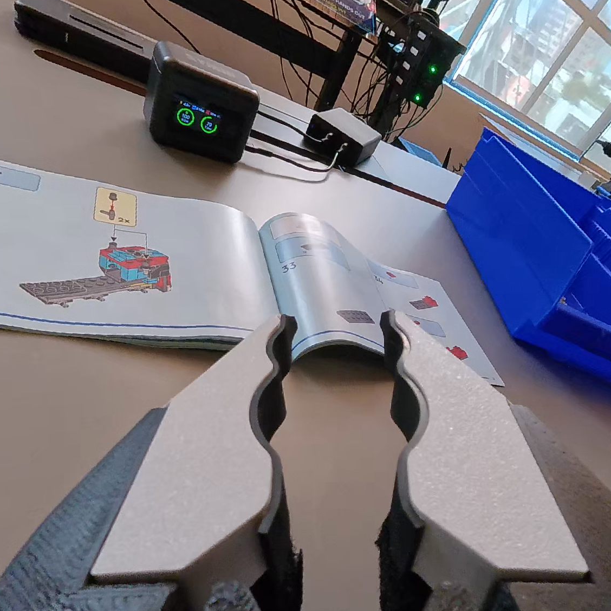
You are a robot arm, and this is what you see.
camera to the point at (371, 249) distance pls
40.1 centimeters

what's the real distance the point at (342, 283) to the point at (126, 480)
22.1 centimeters

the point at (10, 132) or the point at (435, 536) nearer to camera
the point at (435, 536)

